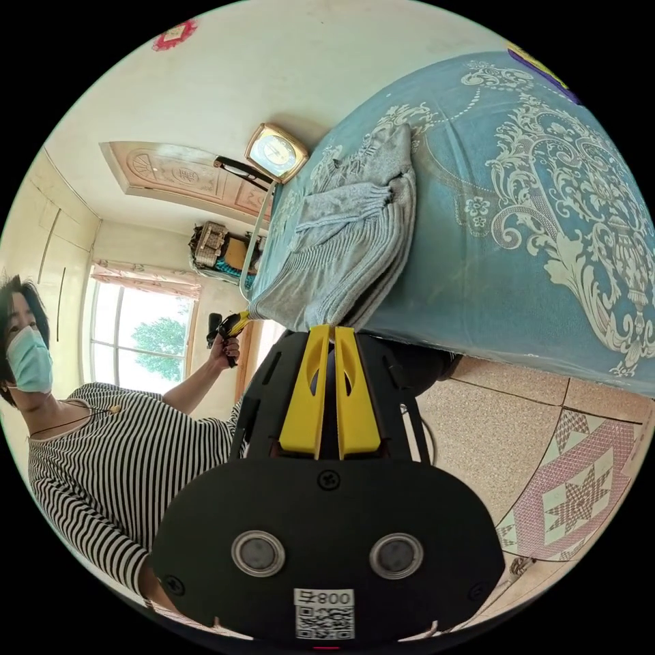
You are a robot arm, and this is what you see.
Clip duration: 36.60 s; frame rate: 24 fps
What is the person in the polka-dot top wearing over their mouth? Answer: The person's top is striped rather than polka-dot, and they are wearing a light blue-green face mask.
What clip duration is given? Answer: The clip duration is given as 36.60 s.
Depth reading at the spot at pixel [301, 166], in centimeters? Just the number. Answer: 83.6
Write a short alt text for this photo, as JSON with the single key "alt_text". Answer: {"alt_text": "Fisheye view from a gripper holding folded grey knitwear on a blue patterned cover, with a masked person standing nearby"}
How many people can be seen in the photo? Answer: One person
